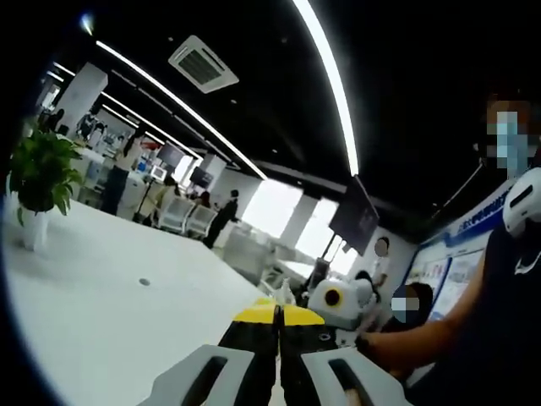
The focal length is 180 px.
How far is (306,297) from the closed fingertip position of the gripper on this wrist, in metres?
0.971

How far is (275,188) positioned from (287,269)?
3.798m

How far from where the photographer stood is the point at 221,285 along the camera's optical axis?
81.2 centimetres

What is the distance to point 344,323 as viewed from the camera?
7.55 inches

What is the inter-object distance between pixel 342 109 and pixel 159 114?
18.979 ft

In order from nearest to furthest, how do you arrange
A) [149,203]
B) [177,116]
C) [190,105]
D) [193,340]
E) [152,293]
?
[193,340]
[152,293]
[190,105]
[149,203]
[177,116]

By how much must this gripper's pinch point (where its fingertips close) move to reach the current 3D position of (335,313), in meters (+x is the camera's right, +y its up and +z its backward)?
(0.074, -0.068, -0.076)

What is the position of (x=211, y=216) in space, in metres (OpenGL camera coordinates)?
(-1.269, 0.086, -3.186)

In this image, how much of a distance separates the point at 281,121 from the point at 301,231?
122.00 inches

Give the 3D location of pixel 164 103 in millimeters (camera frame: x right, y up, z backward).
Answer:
(-3090, 3139, -3272)

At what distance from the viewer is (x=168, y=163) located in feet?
9.203

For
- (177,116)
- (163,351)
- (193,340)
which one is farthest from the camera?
(177,116)

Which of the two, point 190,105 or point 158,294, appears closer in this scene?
point 158,294

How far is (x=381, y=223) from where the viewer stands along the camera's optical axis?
4.039 metres

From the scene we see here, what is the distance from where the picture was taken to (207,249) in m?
1.239

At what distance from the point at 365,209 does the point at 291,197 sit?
4.423 m

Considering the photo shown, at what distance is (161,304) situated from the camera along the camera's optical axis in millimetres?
415

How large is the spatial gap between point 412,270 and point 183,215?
460.9 centimetres

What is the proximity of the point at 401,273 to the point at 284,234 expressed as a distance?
339.5 centimetres

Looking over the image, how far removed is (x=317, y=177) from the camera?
4446 millimetres

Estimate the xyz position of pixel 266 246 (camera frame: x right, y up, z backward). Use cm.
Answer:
(-13.4, -26.7, -183.8)

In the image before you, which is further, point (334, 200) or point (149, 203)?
point (334, 200)

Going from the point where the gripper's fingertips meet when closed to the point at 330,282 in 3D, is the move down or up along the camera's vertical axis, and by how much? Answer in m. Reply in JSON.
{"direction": "down", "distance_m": 0.031}

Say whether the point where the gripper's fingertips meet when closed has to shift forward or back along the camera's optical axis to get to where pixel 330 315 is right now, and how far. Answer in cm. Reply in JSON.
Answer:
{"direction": "forward", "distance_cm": 7.8}

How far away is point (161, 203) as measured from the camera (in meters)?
2.245

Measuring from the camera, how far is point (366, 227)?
1.205 metres
